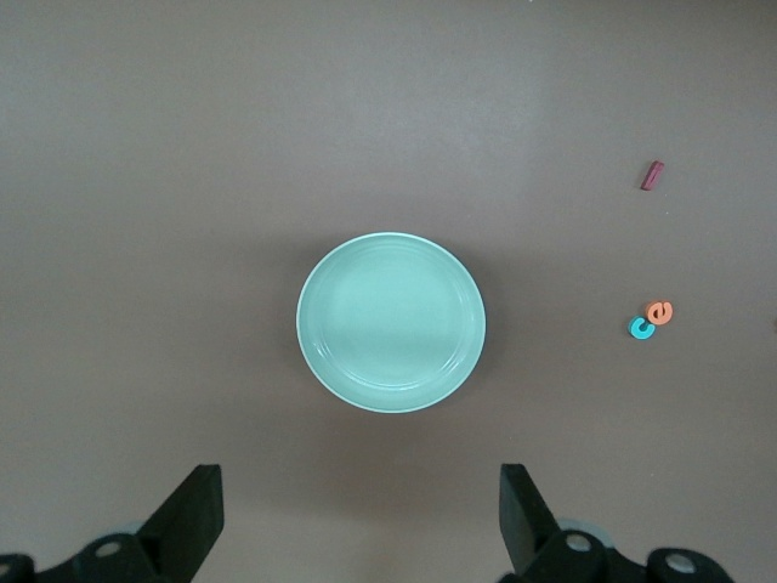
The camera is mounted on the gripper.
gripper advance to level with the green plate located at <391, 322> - 0.350 metres
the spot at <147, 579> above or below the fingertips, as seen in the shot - below
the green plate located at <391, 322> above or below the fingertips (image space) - above
